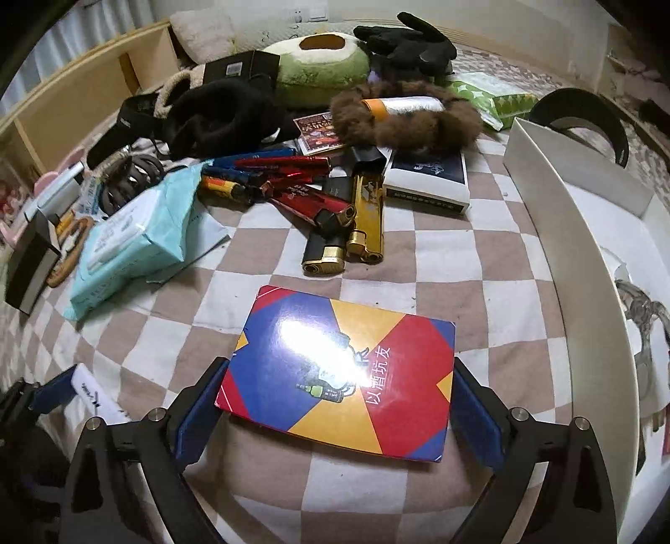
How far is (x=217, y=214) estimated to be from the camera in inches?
6.94

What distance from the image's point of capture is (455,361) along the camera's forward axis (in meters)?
0.100

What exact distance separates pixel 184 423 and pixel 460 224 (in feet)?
0.580

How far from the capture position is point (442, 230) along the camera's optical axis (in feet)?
0.488

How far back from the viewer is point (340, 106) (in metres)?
0.175

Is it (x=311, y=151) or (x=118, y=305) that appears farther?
(x=311, y=151)

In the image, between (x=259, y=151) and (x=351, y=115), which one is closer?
(x=351, y=115)

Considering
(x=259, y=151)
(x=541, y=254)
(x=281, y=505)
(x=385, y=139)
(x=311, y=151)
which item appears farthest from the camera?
(x=259, y=151)

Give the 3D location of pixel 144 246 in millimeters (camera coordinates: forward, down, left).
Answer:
(121, -25, 115)

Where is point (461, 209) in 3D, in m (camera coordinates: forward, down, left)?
(0.152, -0.052, -0.082)

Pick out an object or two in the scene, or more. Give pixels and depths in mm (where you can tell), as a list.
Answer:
- white container [586, 260]
- furry brown band [406, 117]
- avocado plush [318, 63]
- white-and-navy box [427, 184]: 151 mm

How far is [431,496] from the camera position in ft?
0.242

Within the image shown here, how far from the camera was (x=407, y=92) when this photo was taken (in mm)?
214

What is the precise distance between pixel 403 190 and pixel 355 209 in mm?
42

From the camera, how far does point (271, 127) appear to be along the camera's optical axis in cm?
19.7

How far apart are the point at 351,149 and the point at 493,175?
127 mm

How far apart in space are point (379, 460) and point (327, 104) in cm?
32.5

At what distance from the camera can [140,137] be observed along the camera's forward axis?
0.279 metres
